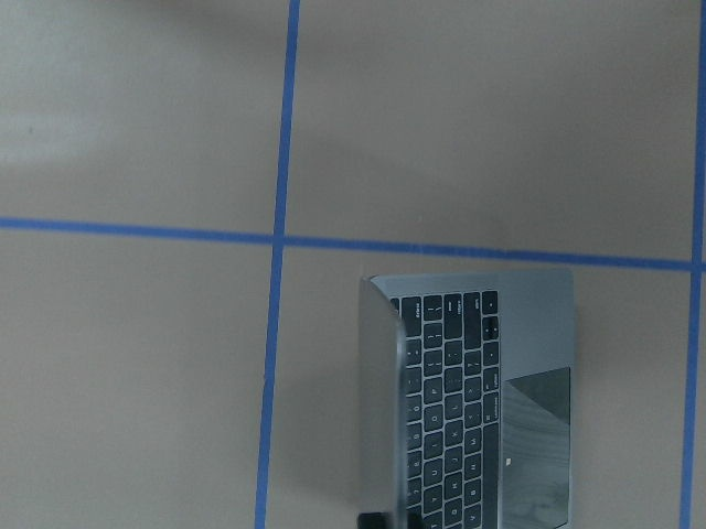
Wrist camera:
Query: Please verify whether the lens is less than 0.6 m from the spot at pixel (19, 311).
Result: yep
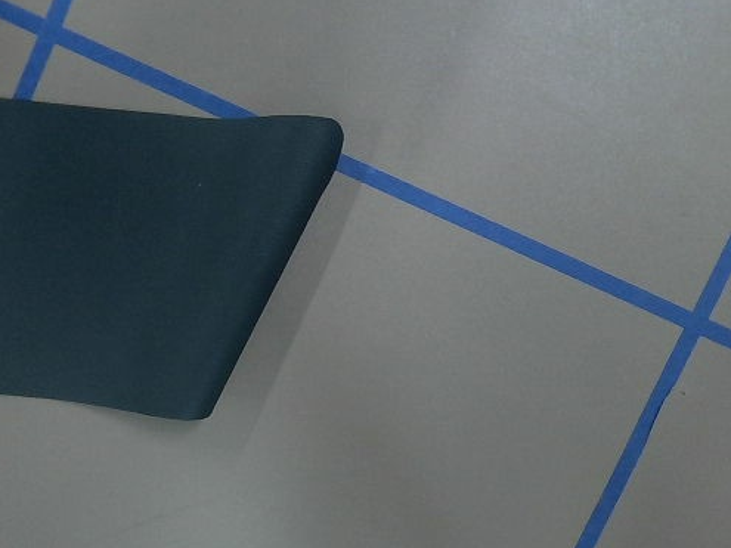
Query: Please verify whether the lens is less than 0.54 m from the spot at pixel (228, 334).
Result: yep
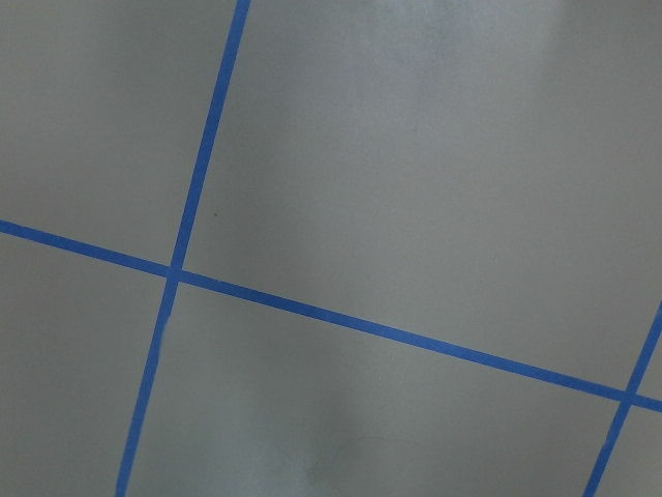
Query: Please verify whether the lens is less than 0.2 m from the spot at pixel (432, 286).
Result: nope
